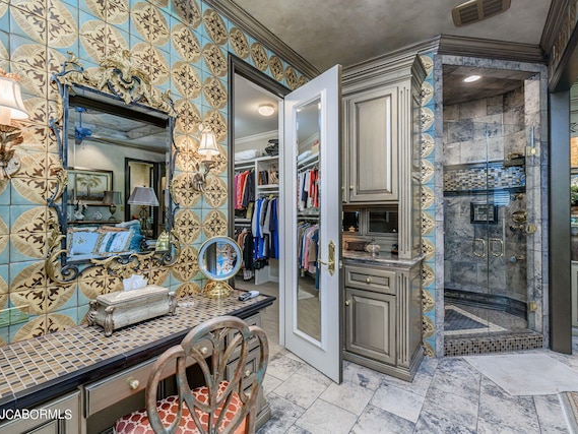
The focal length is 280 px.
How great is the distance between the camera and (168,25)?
1.68m

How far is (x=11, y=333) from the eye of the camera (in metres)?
1.13

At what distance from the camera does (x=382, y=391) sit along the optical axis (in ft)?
6.65

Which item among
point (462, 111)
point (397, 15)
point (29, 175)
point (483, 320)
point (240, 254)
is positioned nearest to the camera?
point (29, 175)

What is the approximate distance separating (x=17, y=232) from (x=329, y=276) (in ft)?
5.83

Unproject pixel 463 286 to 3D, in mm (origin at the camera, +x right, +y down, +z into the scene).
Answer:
(2184, 865, 3614)

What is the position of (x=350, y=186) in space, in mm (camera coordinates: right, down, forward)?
(544, -269, 2527)

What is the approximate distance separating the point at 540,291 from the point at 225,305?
9.61ft

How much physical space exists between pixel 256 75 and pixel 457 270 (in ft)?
10.9

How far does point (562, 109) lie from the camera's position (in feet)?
8.40

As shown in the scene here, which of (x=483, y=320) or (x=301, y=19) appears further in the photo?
(x=483, y=320)

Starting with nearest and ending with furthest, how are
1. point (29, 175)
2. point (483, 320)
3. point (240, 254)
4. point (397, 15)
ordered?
1. point (29, 175)
2. point (240, 254)
3. point (397, 15)
4. point (483, 320)

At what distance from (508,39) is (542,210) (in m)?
1.57

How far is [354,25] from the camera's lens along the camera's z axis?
7.66ft

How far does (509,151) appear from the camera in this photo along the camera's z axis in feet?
10.2

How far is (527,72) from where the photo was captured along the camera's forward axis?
8.92 feet

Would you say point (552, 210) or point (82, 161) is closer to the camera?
point (82, 161)

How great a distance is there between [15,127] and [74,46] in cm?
49

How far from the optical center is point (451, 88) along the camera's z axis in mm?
3374

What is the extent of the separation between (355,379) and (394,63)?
2.45 meters

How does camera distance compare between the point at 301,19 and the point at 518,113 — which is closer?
the point at 301,19

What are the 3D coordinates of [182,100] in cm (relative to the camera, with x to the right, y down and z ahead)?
(-66, -73, 176)

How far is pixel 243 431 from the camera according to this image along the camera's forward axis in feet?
3.48
